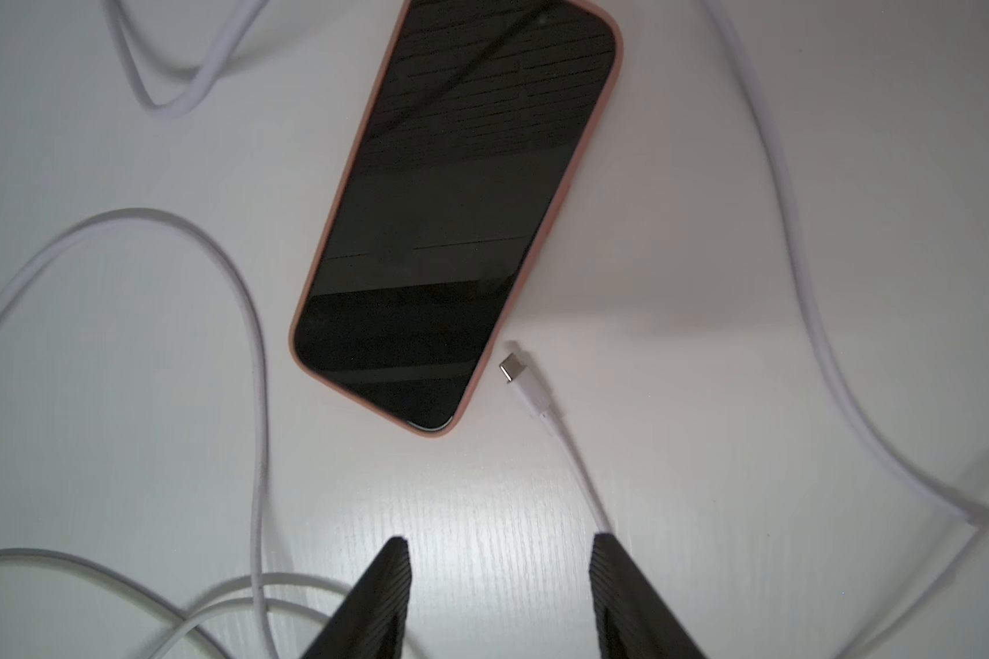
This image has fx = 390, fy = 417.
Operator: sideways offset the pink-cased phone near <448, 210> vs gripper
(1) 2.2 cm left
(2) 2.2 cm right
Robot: (1) 2.2 cm left
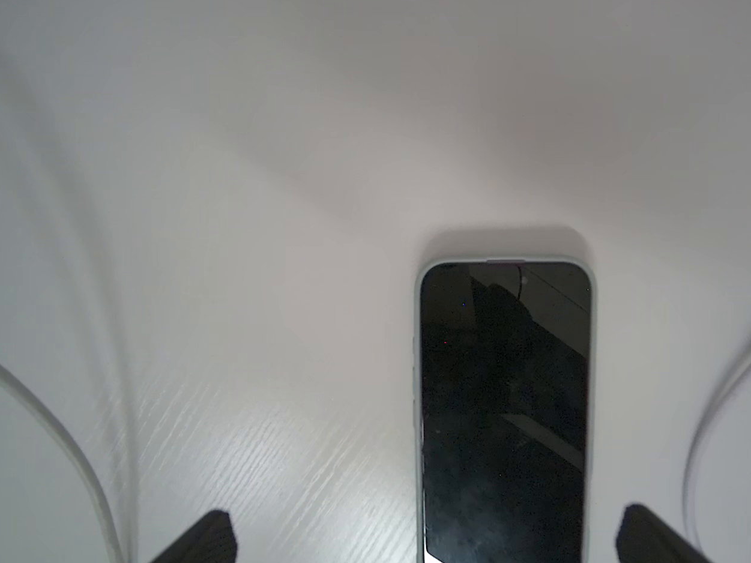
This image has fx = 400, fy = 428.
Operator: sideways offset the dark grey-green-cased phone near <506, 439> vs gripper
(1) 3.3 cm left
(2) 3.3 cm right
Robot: (2) 3.3 cm right
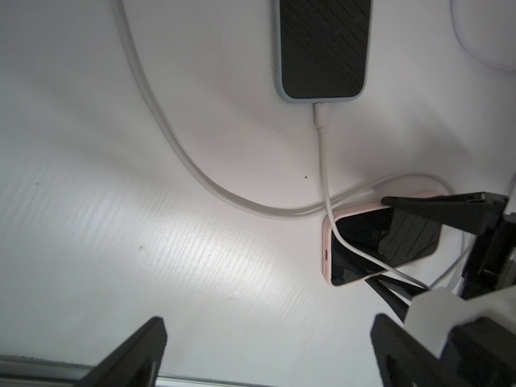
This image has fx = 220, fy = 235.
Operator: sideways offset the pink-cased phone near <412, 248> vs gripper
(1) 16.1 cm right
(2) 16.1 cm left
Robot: (1) 16.1 cm right
